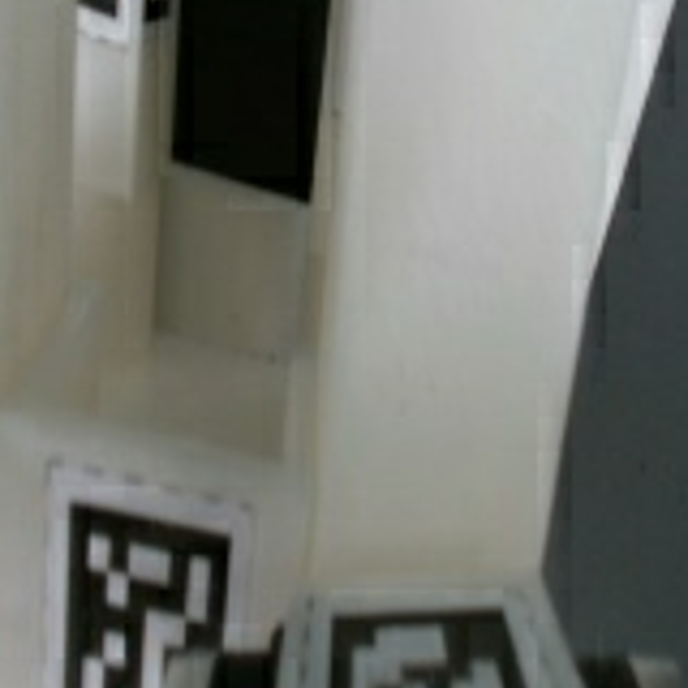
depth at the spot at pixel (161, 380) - 0.164 m
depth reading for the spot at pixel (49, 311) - 0.099 m
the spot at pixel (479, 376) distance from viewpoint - 0.081 m
